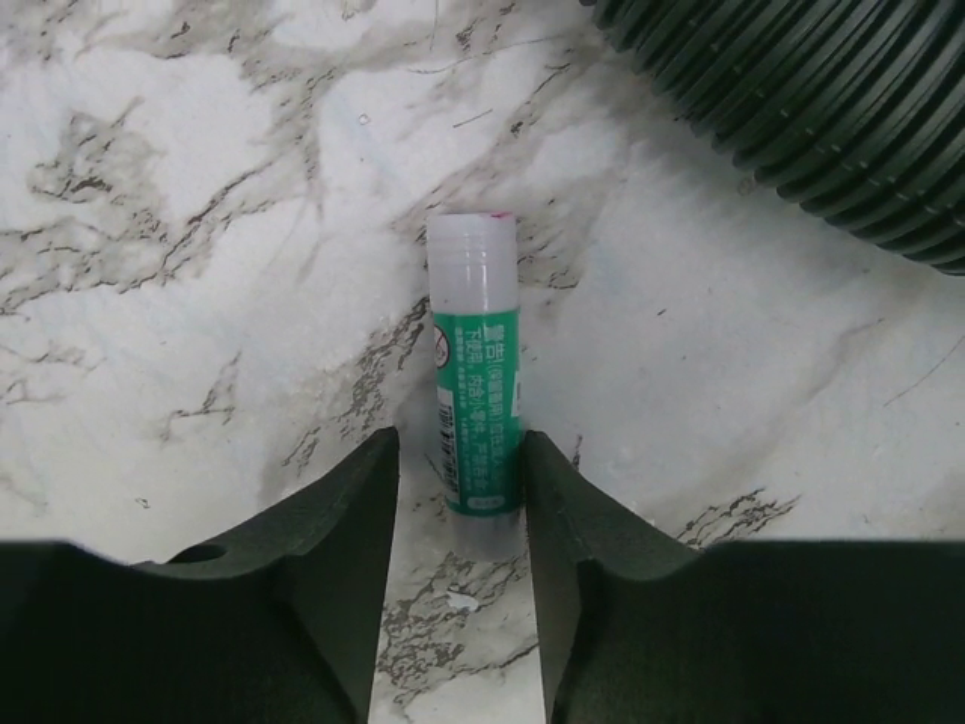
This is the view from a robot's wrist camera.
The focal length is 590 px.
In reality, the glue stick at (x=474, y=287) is 1.8 centimetres wide.
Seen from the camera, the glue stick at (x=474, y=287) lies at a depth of 12.4 centimetres.
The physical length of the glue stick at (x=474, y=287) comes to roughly 8.2 centimetres.
